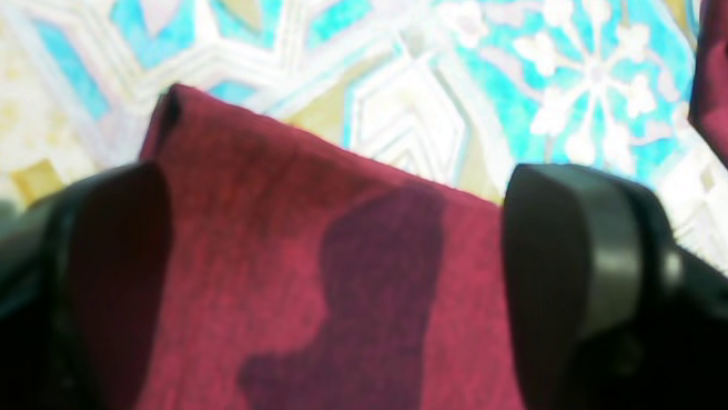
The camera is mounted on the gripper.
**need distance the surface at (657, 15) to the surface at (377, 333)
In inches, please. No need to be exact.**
6in

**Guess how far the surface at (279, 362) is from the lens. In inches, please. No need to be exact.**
4in

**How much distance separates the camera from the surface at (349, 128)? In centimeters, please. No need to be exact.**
14cm

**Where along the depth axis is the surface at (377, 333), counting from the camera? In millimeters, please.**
124mm

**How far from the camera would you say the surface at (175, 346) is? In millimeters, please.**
105mm

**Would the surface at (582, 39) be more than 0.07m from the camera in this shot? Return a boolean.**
true

